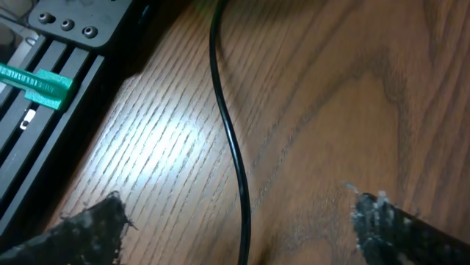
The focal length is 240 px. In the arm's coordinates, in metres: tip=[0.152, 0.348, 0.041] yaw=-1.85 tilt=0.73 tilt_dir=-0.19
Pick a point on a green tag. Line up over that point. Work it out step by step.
Green tag: pixel (44, 85)
Where the gripper would land: (238, 215)
Error right in the picture ≈ -0.121 m
Error up in the picture ≈ 0.076 m
Picture right, in the arm's axes = (cos(yaw), sin(yaw)) = (cos(-1.85), sin(-1.85)) = (-0.276, -0.961)
Picture up, in the arm's axes = (-sin(yaw), cos(yaw)) = (0.961, -0.276)
Move = error right × picture right + error up × picture up = -0.121 × (-0.276, -0.961) + 0.076 × (0.961, -0.276) = (0.106, 0.095) m
Goal = tip + move = (0.152, 0.348) + (0.106, 0.095) = (0.258, 0.443) m
Distance to move = √(0.106² + 0.095²) = 0.142 m
Lined up before moving (within 0.02 m)? 0.142 ≥ 0.02, so no
